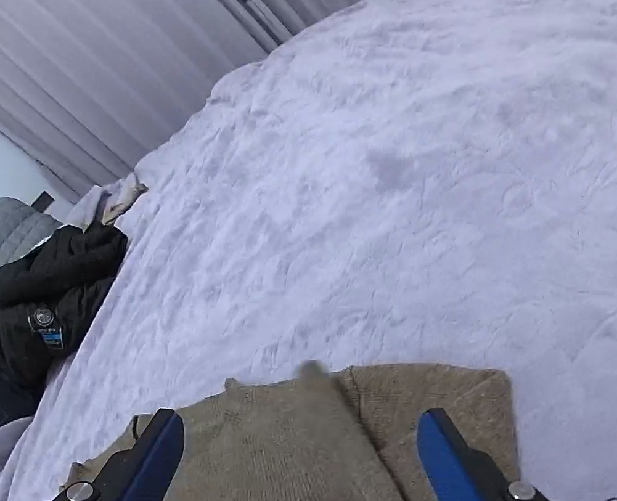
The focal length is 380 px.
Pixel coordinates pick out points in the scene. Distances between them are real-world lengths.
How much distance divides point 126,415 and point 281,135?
16.74 inches

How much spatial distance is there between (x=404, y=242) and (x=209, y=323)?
0.20 meters

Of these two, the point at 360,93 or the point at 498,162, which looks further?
the point at 360,93

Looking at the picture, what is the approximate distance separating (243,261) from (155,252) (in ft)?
0.79

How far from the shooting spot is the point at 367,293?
0.24m

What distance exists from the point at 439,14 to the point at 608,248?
0.55m

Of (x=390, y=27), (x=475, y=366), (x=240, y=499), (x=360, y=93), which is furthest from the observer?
(x=390, y=27)

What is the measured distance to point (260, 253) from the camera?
0.36m

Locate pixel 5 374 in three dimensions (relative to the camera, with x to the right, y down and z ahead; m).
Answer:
(-0.611, 0.218, 0.551)

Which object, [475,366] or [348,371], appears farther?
[348,371]

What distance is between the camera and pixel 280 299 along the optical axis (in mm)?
294

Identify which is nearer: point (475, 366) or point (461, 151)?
point (475, 366)

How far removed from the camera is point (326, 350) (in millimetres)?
231

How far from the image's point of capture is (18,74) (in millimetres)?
1390

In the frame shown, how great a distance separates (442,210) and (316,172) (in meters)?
0.17

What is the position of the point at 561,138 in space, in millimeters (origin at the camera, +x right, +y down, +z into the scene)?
(170, -84, 208)

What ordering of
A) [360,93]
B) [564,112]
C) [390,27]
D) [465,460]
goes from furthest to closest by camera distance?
[390,27], [360,93], [564,112], [465,460]

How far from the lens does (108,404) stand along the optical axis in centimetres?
37.1

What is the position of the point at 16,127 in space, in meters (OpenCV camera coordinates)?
(-1.624, -0.793, 1.608)

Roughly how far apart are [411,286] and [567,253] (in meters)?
0.10

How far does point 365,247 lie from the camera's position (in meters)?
0.27

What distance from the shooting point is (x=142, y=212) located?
0.84 m

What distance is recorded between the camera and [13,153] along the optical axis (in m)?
1.68
